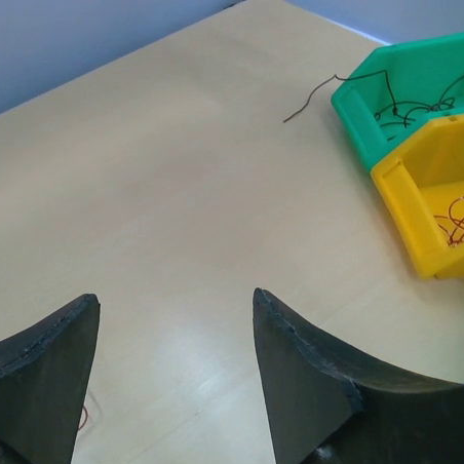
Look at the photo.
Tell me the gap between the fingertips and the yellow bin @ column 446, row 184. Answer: Estimated at 357 millimetres.
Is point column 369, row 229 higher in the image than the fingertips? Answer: Yes.
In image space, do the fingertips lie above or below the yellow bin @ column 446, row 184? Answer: In the photo, the fingertips are below the yellow bin @ column 446, row 184.
